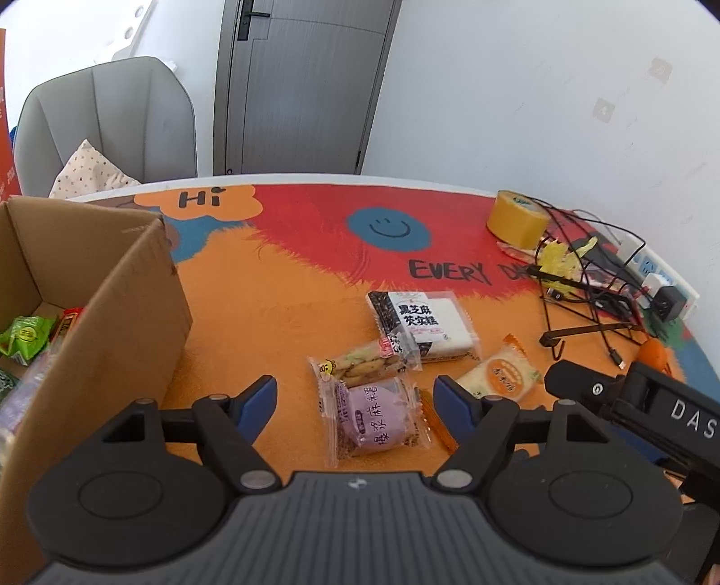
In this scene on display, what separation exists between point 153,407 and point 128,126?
84.6 centimetres

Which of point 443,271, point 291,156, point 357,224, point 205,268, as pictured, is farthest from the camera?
point 291,156

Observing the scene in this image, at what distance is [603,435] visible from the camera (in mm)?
68

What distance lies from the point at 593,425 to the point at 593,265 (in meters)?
0.440

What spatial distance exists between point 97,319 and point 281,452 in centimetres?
12.1

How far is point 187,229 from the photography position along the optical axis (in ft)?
0.993

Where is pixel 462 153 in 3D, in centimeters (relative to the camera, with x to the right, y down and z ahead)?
(38.0, -53.0, 107.5)

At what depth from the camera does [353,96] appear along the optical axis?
5.324ft

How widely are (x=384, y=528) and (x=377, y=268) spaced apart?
0.274 meters

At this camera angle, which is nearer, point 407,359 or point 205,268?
point 407,359

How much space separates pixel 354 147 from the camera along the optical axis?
1862mm

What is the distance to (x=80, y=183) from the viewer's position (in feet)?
1.694

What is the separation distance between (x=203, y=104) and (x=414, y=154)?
111.1cm

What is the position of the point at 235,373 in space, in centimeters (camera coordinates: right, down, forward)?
(-7.8, 4.7, 20.4)

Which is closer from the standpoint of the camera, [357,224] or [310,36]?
[357,224]

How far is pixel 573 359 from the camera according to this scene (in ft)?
0.895

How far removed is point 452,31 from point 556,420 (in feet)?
4.762

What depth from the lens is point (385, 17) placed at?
130.3 cm

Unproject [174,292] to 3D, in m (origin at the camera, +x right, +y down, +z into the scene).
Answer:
(-0.097, -0.005, 0.161)

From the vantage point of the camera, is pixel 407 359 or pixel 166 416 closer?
pixel 166 416

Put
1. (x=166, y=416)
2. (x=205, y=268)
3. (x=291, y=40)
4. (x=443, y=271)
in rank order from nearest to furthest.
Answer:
(x=166, y=416) < (x=205, y=268) < (x=443, y=271) < (x=291, y=40)

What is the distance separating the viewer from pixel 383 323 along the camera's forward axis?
233mm

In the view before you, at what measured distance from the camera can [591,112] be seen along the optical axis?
22.11 inches
